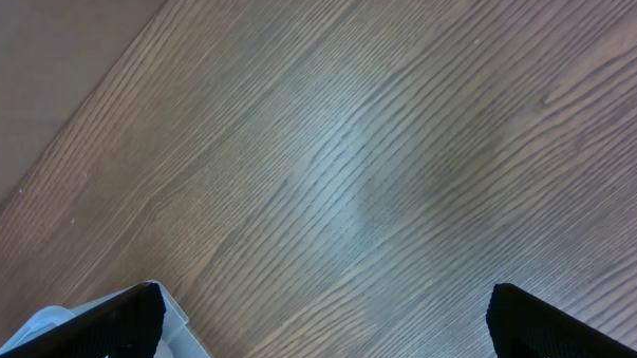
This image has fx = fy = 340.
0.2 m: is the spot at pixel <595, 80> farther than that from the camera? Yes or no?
Yes.
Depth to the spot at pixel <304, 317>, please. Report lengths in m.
0.395 m.
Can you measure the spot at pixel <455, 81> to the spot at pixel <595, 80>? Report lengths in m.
0.126 m.
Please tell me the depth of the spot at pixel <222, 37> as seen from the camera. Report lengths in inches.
15.5 in.
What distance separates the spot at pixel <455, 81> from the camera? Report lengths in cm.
34.5 cm.
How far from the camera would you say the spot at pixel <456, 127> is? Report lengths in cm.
34.8 cm.
